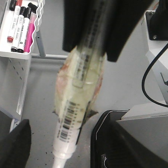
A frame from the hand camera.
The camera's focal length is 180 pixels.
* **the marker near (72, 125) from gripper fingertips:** 2.2 centimeters
